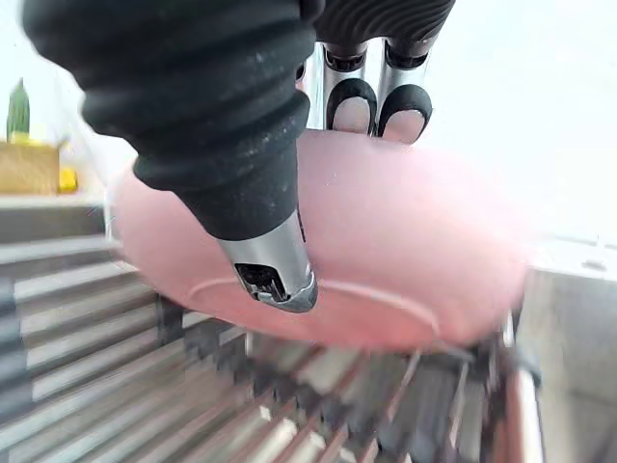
From the lens, the cup at column 415, row 251 is about 91 mm away.
Of the spot at pixel column 417, row 210 and the spot at pixel column 257, row 269, the one farther from the camera is the spot at pixel column 417, row 210.
In the real scene, the cup at column 415, row 251 and the spot at pixel column 452, row 282 are separated by 14 mm, point to point.
The distance from the camera to the spot at pixel column 452, row 282 is 88 mm.
